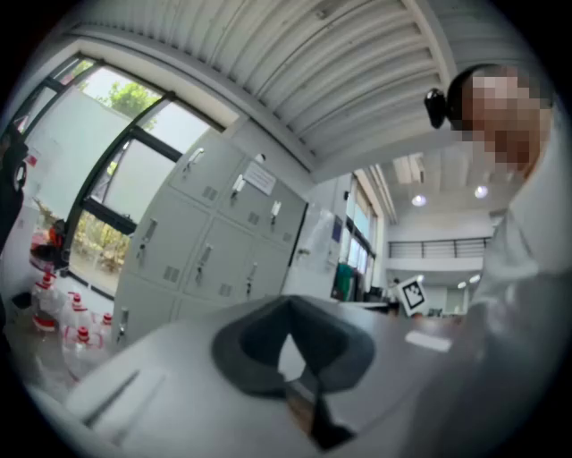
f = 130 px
Prompt: Find any lockers. Give the pixel, then the depth in feet. It may not be in the frame, in which case answer "None".
Response: <201, 247>, 2.0 ft

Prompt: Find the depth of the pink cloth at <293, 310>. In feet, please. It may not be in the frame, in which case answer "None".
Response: None

